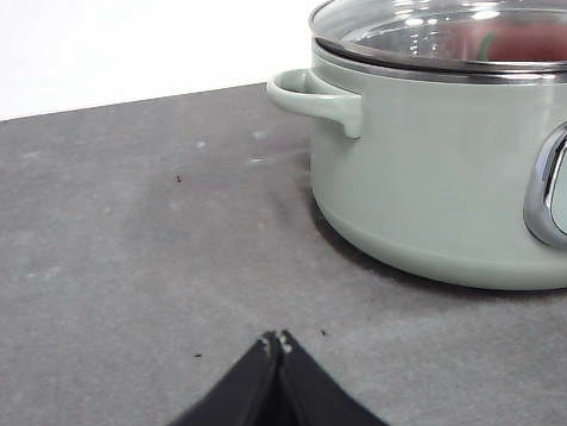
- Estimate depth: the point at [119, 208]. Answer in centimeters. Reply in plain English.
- Along the camera's viewing axis, the point at [119, 208] is 48 cm out.
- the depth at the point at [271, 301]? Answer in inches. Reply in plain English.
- Looking through the camera, the point at [271, 301] is about 14 in away.
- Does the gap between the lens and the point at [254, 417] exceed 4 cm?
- Yes.
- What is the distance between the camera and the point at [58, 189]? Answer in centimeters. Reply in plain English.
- The camera is separated from the point at [58, 189] by 52 cm.
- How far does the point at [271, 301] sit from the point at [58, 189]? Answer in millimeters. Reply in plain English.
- In the real scene, the point at [58, 189] and the point at [271, 301] are separated by 283 mm, point to point.
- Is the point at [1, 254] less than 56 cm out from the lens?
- Yes.
